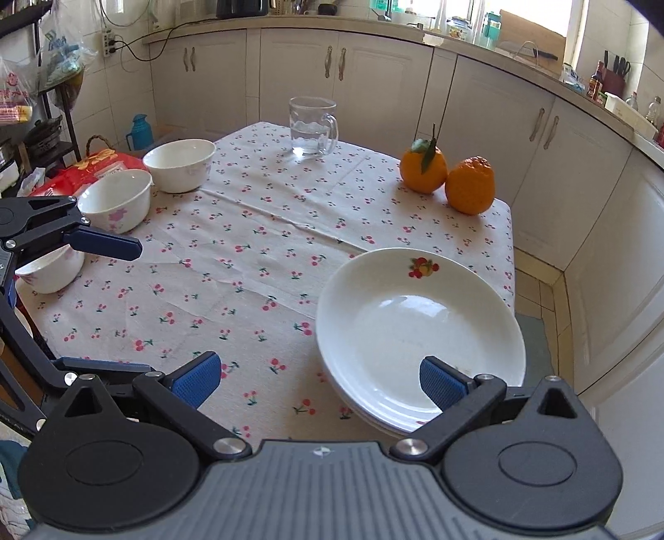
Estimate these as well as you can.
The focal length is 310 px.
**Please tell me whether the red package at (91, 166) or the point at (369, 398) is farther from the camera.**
The red package at (91, 166), by depth.

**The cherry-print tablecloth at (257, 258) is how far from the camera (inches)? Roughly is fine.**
Maybe 13 in.

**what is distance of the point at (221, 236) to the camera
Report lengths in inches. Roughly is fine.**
Roughly 14 in from the viewpoint.

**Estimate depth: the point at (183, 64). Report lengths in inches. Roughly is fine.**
Somewhere near 49 in.

